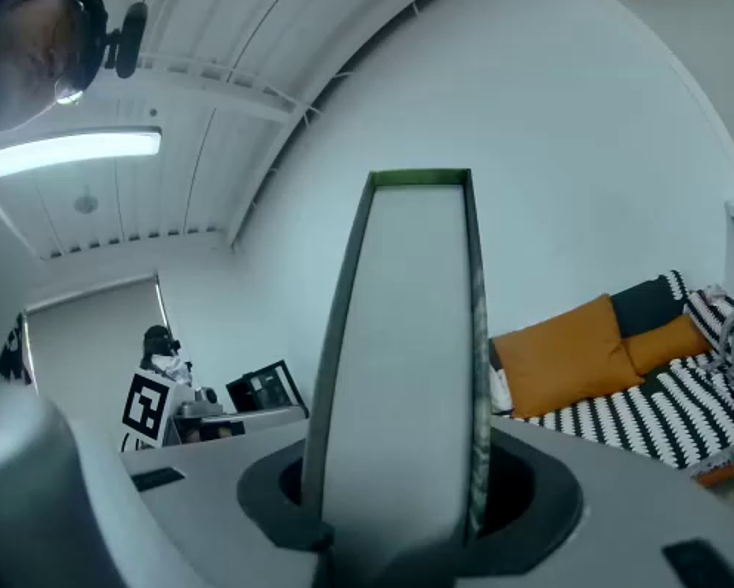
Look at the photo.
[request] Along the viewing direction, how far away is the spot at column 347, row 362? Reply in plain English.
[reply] Along the camera's viewing axis, the spot at column 347, row 362 is 3.2 inches out.
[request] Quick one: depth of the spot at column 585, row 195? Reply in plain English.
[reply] The image puts the spot at column 585, row 195 at a depth of 24.8 inches.
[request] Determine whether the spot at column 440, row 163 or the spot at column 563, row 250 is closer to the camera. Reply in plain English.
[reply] Between the spot at column 440, row 163 and the spot at column 563, row 250, the lens is nearest to the spot at column 563, row 250.
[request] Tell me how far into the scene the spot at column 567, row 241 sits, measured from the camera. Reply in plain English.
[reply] The camera is separated from the spot at column 567, row 241 by 28.4 inches.
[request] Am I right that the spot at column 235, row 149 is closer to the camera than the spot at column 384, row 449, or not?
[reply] no
